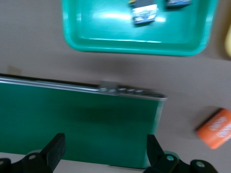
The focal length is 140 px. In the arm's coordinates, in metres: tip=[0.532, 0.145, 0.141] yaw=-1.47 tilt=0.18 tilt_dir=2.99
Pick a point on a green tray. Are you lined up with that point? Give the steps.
Green tray: at (108, 43)
Spot straight below the gripper: (111, 109)
Offset right in the image ~ -0.008 m
Offset up in the image ~ 0.108 m
Image right, in the arm's axes = (cos(yaw), sin(yaw)) = (cos(-1.47), sin(-1.47)) = (0.101, -0.995)
Image up, in the arm's axes = (-sin(yaw), cos(yaw)) = (0.995, 0.101)
Move = offset right * image right + offset up * image up = -0.008 * (0.101, -0.995) + 0.108 * (0.995, 0.101) = (0.107, 0.019) m
Target = tip + move = (0.532, 0.145) + (0.107, 0.019) = (0.639, 0.164) m
Distance to move = sqrt(0.107**2 + 0.019**2) = 0.109 m
Lined up (within 0.02 m)? 0.109 >= 0.02, so no
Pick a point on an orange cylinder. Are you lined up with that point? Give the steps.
Orange cylinder: at (215, 129)
Spot straight below the gripper: (111, 109)
Offset right in the image ~ 0.213 m
Offset up in the image ~ -0.063 m
Image right, in the arm's axes = (cos(yaw), sin(yaw)) = (cos(-1.47), sin(-1.47)) = (0.101, -0.995)
Image up, in the arm's axes = (-sin(yaw), cos(yaw)) = (0.995, 0.101)
Move = offset right * image right + offset up * image up = 0.213 * (0.101, -0.995) + (-0.063) * (0.995, 0.101) = (-0.041, -0.218) m
Target = tip + move = (0.532, 0.145) + (-0.041, -0.218) = (0.491, -0.073) m
Distance to move = sqrt((-0.041)**2 + (-0.218)**2) = 0.222 m
Lined up (within 0.02 m)? 0.222 >= 0.02, so no
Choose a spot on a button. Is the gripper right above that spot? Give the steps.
Button: at (144, 12)
Spot straight below the gripper: (111, 109)
Offset right in the image ~ 0.054 m
Offset up in the image ~ 0.156 m
Image right, in the arm's axes = (cos(yaw), sin(yaw)) = (cos(-1.47), sin(-1.47)) = (0.101, -0.995)
Image up, in the arm's axes = (-sin(yaw), cos(yaw)) = (0.995, 0.101)
Move = offset right * image right + offset up * image up = 0.054 * (0.101, -0.995) + 0.156 * (0.995, 0.101) = (0.161, -0.038) m
Target = tip + move = (0.532, 0.145) + (0.161, -0.038) = (0.693, 0.107) m
Distance to move = sqrt(0.161**2 + (-0.038)**2) = 0.165 m
Lined up (within 0.02 m)? 0.165 >= 0.02, so no
